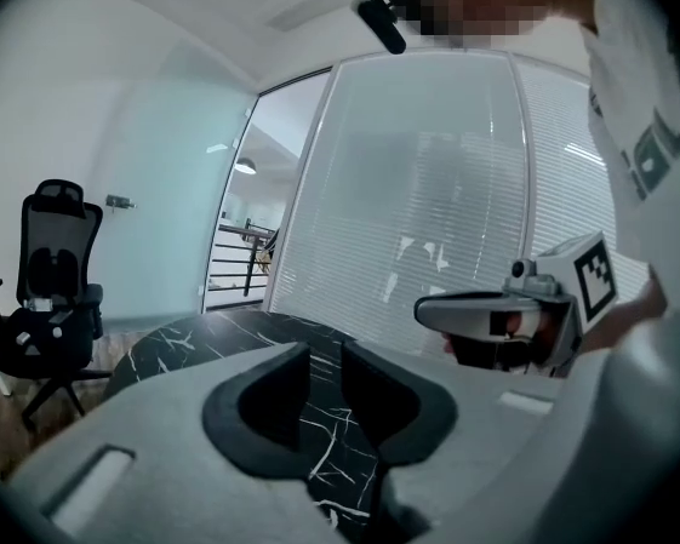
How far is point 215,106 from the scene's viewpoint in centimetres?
97.0

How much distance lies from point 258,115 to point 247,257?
5.638 feet

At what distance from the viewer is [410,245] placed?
72.3 cm

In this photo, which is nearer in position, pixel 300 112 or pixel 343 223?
pixel 343 223

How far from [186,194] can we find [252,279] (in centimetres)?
148.1

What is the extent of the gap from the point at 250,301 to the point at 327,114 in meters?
2.327

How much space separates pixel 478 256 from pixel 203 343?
38.53 inches

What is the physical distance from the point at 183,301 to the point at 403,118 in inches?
83.72

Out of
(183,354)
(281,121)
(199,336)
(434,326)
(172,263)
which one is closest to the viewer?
(434,326)

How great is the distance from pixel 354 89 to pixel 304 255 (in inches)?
42.18

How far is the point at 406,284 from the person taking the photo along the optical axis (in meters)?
0.727

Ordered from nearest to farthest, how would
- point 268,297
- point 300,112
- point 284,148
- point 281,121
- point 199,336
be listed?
point 199,336
point 268,297
point 300,112
point 281,121
point 284,148

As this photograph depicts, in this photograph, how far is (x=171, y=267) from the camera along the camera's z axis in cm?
117.8

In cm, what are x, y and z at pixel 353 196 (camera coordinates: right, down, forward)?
(6.5, -35.7, 82.5)

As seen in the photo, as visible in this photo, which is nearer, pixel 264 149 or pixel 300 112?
pixel 300 112

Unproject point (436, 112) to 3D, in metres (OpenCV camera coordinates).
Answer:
(0.481, -0.758, 0.638)

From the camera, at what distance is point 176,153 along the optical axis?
2.974 feet

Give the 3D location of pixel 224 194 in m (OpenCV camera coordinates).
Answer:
(-1.043, -0.691, 1.392)

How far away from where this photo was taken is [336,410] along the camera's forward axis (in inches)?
15.24

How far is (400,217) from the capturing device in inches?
29.04

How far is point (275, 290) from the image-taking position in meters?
1.018

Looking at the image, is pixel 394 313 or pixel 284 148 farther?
pixel 284 148

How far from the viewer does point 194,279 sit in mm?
1399
